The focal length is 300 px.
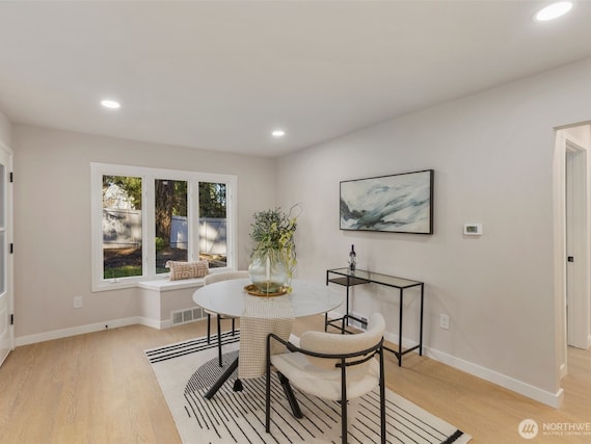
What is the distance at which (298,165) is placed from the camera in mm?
4644

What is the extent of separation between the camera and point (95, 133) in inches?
139

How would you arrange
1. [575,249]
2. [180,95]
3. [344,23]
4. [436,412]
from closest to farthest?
[344,23]
[436,412]
[180,95]
[575,249]

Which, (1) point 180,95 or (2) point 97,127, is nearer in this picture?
(1) point 180,95

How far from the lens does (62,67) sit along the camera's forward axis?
2.00 metres

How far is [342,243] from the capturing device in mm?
3917

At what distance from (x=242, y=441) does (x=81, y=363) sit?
196 centimetres

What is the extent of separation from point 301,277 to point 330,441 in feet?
9.24

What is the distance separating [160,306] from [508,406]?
3.55 metres

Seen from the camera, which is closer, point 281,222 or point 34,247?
point 34,247

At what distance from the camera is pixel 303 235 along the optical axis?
4.57m

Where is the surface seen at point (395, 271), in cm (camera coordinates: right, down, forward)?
(107, 54, 326)

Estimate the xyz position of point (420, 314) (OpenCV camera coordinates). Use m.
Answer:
(1.22, 0.91, 3.00)

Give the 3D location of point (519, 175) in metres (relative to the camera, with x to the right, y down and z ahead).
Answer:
(1.73, -0.36, 2.39)

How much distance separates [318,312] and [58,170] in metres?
3.46

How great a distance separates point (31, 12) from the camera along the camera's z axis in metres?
1.48

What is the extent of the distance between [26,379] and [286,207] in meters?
3.62

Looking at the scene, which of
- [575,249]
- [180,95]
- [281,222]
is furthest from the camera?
[281,222]

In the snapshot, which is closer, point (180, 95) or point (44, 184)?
point (180, 95)

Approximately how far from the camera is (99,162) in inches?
143

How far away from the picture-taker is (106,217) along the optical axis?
3.77 m

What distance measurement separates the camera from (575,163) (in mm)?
3123

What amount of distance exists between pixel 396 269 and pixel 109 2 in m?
3.14
